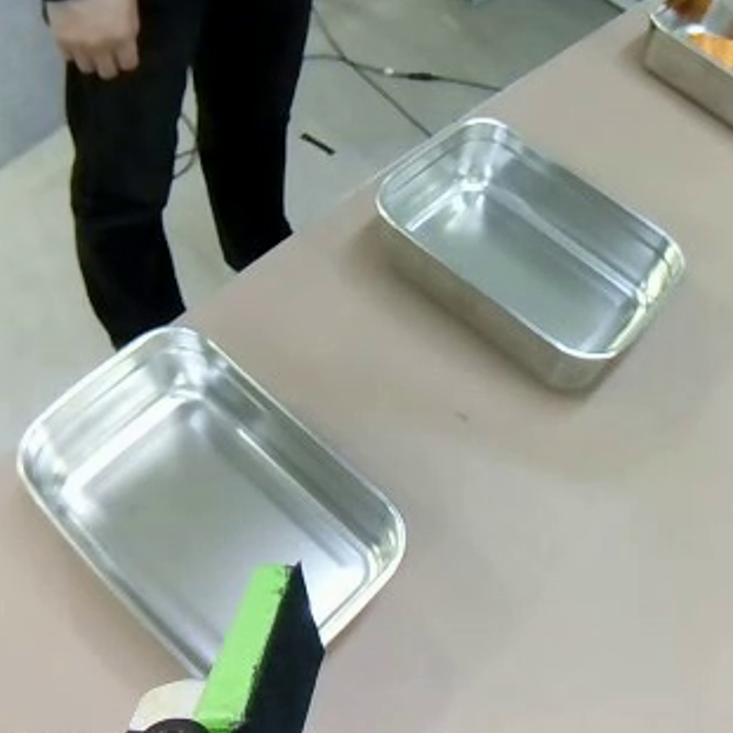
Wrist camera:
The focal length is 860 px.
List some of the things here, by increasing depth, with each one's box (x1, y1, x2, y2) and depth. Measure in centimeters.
rectangular metal tray: [19, 328, 405, 672], 45.1 cm
rectangular metal tray: [377, 118, 684, 389], 57.6 cm

